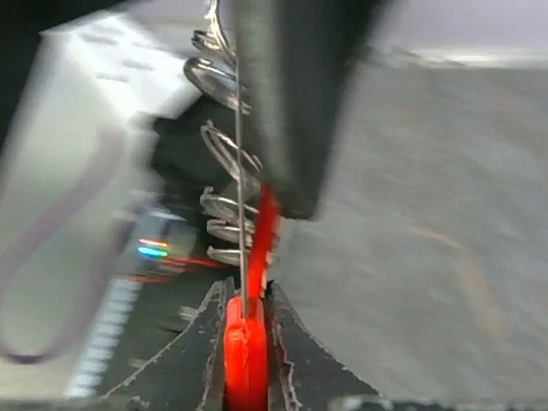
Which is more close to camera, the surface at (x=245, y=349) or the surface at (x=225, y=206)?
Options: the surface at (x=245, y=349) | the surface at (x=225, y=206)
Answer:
the surface at (x=245, y=349)
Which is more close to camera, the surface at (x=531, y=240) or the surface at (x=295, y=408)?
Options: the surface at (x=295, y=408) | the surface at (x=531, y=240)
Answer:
the surface at (x=295, y=408)
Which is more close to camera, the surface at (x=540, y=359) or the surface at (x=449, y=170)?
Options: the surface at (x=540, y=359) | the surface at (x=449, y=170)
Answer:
the surface at (x=540, y=359)
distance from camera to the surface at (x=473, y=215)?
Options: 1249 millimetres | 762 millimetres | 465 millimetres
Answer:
465 millimetres
